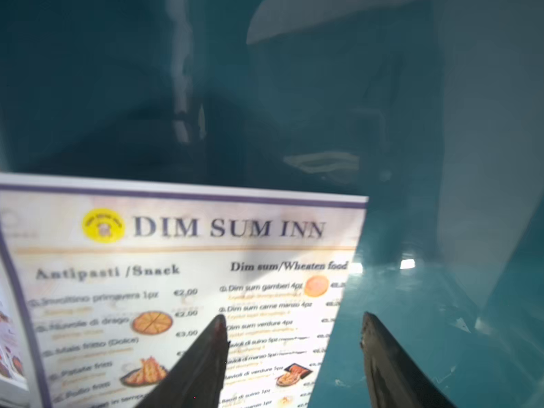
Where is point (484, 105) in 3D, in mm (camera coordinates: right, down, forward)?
(83, -36, 81)

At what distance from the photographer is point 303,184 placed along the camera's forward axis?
103mm

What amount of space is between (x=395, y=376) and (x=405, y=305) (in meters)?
0.077

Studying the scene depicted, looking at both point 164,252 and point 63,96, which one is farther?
point 164,252

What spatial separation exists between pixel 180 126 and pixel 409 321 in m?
0.152

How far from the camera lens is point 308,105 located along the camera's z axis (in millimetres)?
88

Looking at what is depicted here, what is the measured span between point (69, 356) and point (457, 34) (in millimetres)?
208

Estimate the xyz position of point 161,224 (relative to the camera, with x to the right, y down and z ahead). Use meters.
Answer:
(-0.045, 0.008, 0.100)

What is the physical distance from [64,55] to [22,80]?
1.4cm

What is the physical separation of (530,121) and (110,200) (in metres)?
0.164

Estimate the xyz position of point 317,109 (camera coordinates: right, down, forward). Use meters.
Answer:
(0.018, -0.035, 0.089)

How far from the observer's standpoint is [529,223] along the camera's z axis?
9.3 cm

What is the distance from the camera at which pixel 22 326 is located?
10.8 centimetres

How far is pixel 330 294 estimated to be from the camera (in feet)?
0.415

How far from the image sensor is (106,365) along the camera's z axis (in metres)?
0.124

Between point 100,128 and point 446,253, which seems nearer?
point 100,128

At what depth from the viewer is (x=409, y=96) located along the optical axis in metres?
0.086

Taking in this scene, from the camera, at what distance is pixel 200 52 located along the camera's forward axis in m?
0.079

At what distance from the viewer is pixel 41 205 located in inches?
3.52

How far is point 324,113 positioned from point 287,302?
9.2 cm

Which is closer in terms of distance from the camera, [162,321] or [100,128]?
[100,128]
